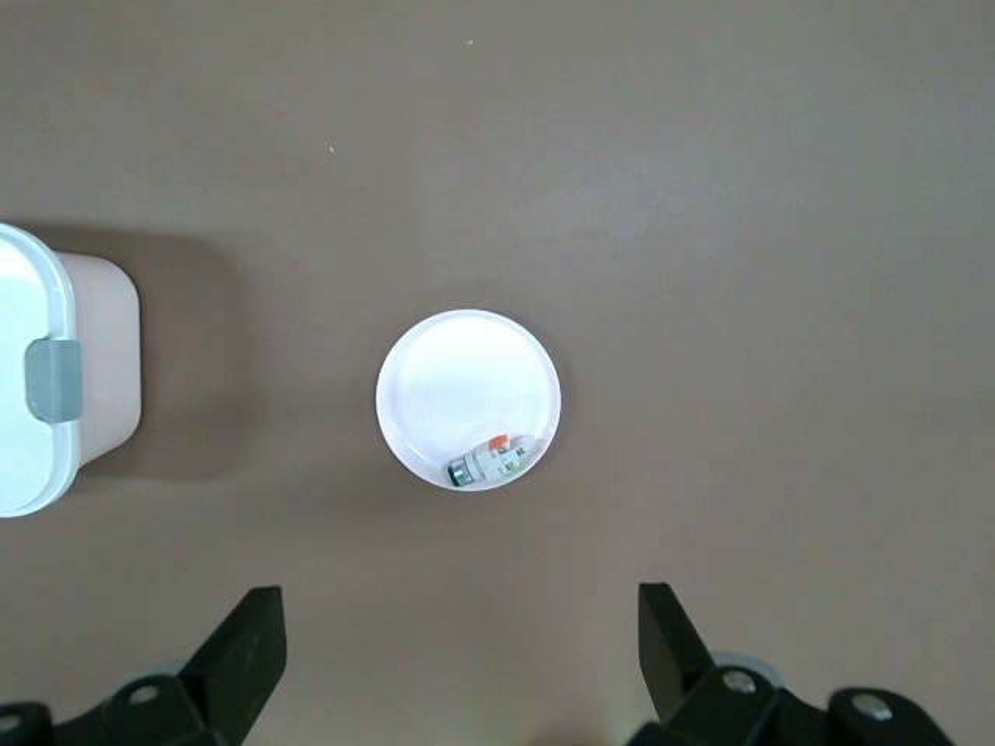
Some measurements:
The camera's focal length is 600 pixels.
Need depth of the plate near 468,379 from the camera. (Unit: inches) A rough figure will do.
24 in.
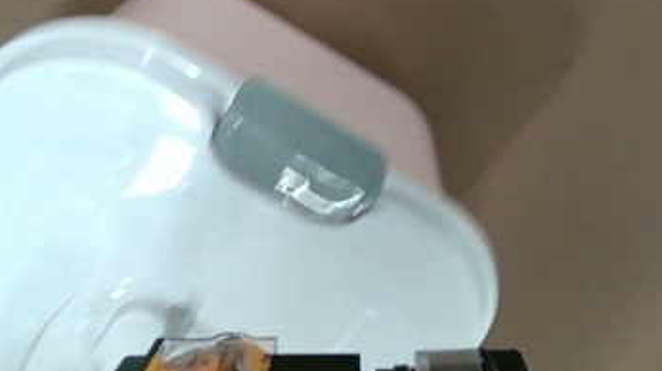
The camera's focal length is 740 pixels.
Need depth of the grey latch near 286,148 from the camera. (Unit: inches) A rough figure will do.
10 in.
